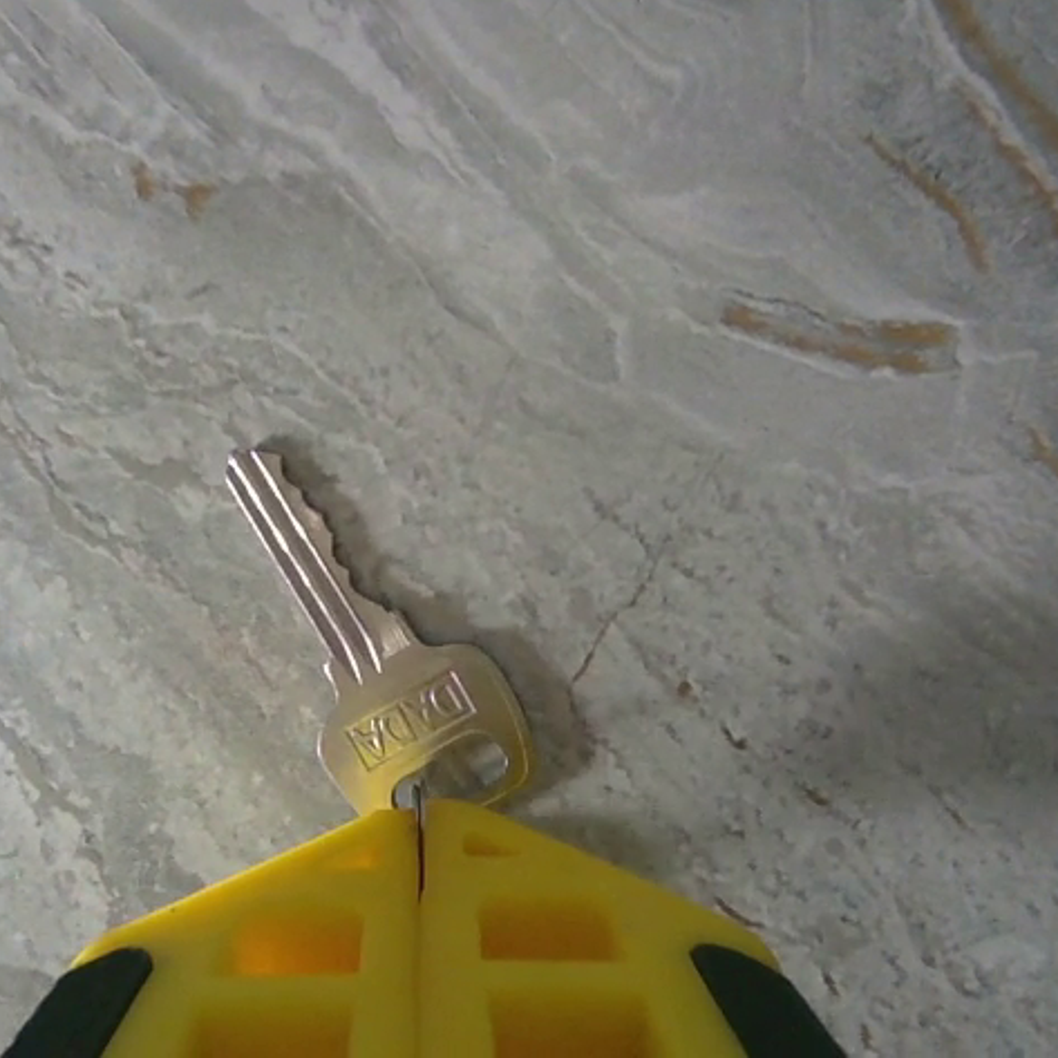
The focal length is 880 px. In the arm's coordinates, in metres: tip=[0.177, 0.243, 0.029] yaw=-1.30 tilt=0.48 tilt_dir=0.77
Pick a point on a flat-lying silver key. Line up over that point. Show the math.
Flat-lying silver key: pixel (423, 716)
Going straight down, the gripper lands at: (446, 809)
Error right in the picture: about -0.002 m
Error up in the picture: about 0.011 m
Picture right, in the arm's axes = (cos(yaw), sin(yaw)) = (cos(-1.30), sin(-1.30)) = (0.267, -0.964)
Picture up, in the arm's axes = (-sin(yaw), cos(yaw)) = (0.964, 0.267)
Move = error right * picture right + error up * picture up = -0.002 * (0.267, -0.964) + 0.011 * (0.964, 0.267) = (0.010, 0.005) m
New position = tip + move = (0.177, 0.243) + (0.010, 0.005) = (0.187, 0.248) m
Length of the move = sqrt(0.010^2 + 0.005^2) = 0.011 m
Lined up already (within 0.02 m)? 0.011 < 0.02, so yes
